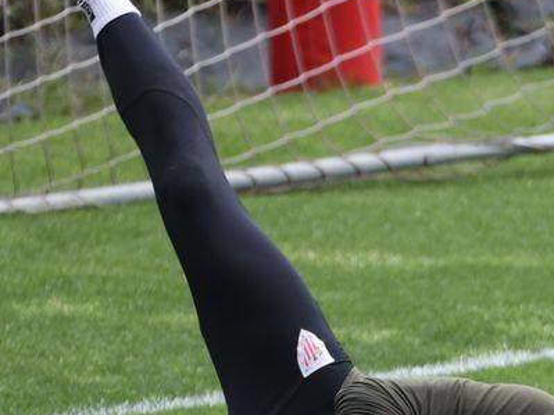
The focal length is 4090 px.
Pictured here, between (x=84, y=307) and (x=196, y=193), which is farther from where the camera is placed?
(x=84, y=307)

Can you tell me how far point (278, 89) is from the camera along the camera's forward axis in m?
21.9

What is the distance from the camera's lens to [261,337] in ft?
30.0

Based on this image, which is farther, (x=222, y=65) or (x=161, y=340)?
(x=222, y=65)

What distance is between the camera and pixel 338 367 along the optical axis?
8995mm

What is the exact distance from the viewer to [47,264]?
16.6 meters

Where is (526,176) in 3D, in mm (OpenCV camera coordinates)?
(1240, -152, 20308)

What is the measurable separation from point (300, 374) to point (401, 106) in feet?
48.4

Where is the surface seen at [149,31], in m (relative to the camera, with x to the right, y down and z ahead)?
(-0.32, -0.45, 10.41)

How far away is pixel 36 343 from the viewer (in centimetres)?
1442

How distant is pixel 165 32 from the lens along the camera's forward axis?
27171 mm

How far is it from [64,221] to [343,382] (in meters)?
9.30

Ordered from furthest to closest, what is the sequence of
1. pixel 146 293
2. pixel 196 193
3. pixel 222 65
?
pixel 222 65 → pixel 146 293 → pixel 196 193

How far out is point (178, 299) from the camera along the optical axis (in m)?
15.7

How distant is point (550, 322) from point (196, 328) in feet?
4.23

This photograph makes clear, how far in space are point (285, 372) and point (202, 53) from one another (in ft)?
60.9

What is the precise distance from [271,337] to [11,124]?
12.8 m

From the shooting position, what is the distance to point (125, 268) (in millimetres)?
16519

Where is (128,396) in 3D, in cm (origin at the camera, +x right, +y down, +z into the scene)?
(-48, 61, 1319)

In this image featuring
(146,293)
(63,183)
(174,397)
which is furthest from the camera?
(63,183)

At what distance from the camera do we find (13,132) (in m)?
21.5

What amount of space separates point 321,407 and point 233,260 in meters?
0.49

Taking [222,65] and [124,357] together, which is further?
[222,65]
